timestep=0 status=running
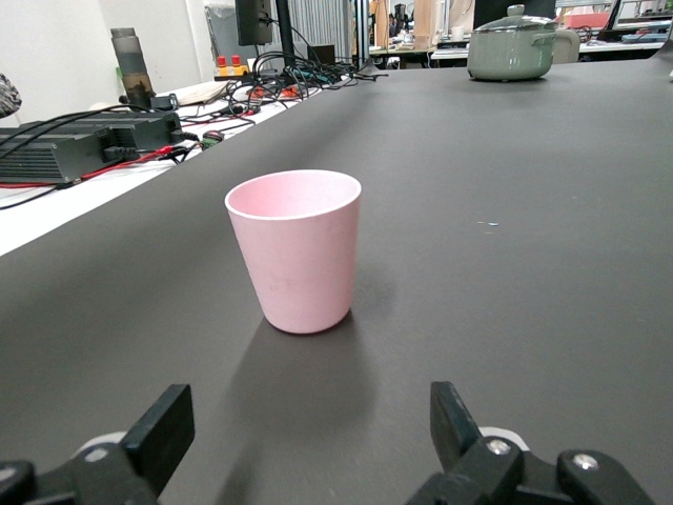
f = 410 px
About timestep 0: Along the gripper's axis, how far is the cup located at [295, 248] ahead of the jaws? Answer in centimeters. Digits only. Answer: 5.2
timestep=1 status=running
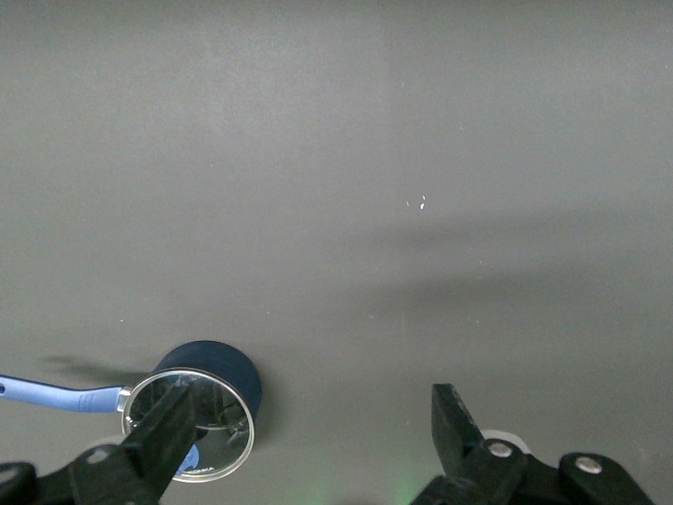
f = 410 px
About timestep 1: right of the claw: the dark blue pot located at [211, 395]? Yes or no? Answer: no
